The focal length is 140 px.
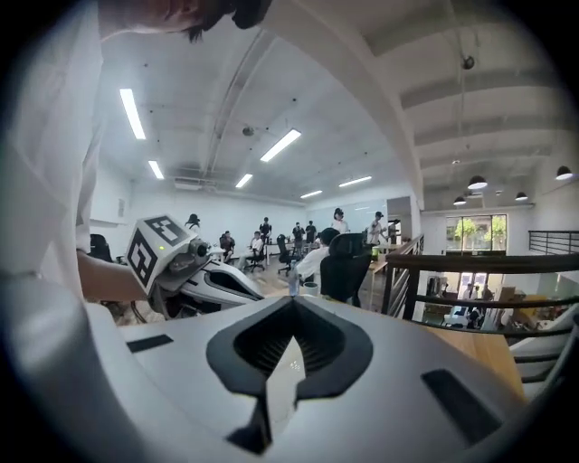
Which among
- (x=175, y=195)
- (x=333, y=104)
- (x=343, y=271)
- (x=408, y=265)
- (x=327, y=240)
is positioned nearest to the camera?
(x=408, y=265)

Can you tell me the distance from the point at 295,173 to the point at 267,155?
8.779 ft

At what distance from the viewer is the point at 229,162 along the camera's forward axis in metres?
3.971

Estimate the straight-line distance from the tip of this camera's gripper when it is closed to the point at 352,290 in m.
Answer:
1.072

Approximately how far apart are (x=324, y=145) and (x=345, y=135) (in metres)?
0.661

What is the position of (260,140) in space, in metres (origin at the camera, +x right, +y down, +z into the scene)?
(-0.856, -2.328, 3.176)

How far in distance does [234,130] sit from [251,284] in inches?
144.51

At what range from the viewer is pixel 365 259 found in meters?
0.989

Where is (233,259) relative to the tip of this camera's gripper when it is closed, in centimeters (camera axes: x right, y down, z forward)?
(-225.0, 108.0, 485.1)

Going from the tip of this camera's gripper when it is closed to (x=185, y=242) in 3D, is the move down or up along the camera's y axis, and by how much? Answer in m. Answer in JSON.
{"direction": "up", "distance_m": 0.035}

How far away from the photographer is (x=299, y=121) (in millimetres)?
2599

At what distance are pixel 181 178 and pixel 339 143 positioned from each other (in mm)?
4986

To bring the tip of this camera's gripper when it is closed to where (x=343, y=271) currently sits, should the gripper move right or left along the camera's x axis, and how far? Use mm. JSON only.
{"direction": "right", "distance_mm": 370}

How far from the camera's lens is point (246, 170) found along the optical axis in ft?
15.188

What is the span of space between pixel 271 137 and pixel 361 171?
11.869ft

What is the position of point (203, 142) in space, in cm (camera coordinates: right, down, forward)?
(-217.3, -211.3, 264.9)

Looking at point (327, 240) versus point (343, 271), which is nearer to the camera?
point (343, 271)

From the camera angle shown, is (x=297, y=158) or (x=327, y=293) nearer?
(x=327, y=293)

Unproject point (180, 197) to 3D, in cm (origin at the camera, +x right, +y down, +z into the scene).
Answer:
(-386.2, -110.0, 389.0)

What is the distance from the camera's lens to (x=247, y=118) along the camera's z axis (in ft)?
7.817

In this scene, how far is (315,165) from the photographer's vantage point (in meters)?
4.669

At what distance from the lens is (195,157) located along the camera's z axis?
3187mm

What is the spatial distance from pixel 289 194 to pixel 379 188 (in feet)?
12.521

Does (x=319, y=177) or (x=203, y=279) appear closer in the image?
(x=203, y=279)

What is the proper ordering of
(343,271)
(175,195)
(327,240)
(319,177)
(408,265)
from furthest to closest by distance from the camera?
(319,177) → (175,195) → (327,240) → (343,271) → (408,265)

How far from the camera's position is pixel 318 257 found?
1.134 m

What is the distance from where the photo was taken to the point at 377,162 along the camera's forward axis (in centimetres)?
410.8
